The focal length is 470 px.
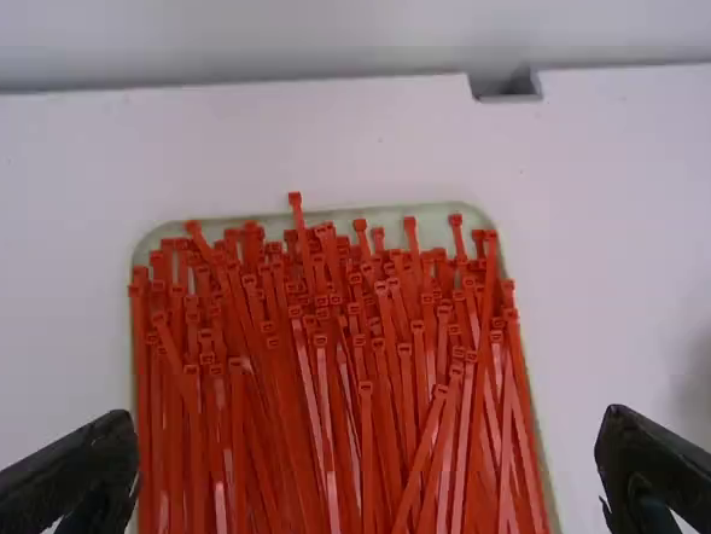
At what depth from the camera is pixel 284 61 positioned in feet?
1.274

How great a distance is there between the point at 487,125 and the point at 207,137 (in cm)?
22.7

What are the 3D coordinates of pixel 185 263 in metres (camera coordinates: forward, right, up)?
(0.322, -0.115, 0.002)

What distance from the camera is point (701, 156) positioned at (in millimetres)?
410

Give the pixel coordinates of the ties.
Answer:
(333, 392)

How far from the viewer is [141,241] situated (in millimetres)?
325

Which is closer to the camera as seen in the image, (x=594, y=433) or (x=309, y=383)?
(x=309, y=383)

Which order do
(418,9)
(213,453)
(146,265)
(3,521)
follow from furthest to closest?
1. (418,9)
2. (146,265)
3. (213,453)
4. (3,521)

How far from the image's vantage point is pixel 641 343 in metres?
0.353

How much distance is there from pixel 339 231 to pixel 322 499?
177 mm

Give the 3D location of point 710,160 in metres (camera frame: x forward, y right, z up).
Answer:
(0.409, 0.318, 0.096)

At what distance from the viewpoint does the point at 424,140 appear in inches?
15.03

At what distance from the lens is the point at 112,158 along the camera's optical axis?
34.6 centimetres

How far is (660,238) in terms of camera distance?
15.00 inches

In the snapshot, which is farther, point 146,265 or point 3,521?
point 146,265

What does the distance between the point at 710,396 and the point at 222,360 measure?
14.09 inches

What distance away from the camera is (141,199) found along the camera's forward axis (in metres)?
0.339

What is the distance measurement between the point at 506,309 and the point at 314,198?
16.1 cm
